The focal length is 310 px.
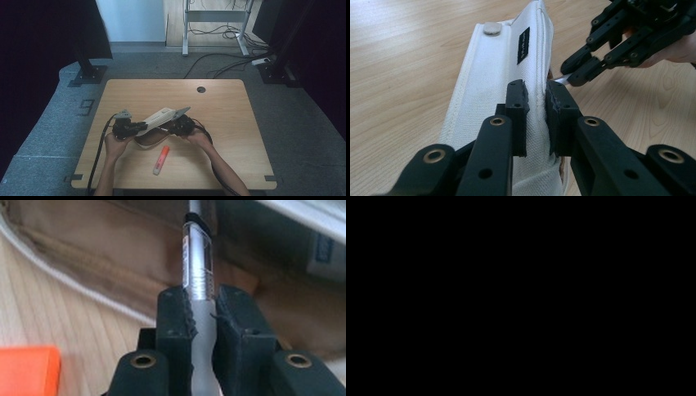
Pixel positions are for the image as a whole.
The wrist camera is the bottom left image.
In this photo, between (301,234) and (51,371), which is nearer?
(51,371)

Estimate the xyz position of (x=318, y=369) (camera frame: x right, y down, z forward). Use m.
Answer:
(0.031, 0.015, 0.065)

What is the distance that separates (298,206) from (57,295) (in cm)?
12.0

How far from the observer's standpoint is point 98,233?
0.543 ft

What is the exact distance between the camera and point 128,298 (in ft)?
0.49

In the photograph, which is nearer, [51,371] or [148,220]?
[51,371]

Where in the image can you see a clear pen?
(199, 273)

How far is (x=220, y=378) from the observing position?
0.271 feet

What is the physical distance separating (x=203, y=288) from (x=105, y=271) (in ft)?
0.24

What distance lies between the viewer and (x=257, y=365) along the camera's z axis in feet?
0.23

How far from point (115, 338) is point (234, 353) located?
84mm

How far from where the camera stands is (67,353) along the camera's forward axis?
14.4cm

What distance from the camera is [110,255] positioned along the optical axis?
15.9cm

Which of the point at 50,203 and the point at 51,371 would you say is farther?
the point at 50,203

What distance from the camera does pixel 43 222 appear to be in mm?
173

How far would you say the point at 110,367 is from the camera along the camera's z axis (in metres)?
0.14

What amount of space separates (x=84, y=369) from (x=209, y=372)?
75 mm

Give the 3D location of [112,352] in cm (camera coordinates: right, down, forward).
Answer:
(-2.8, 2.5, 14.2)
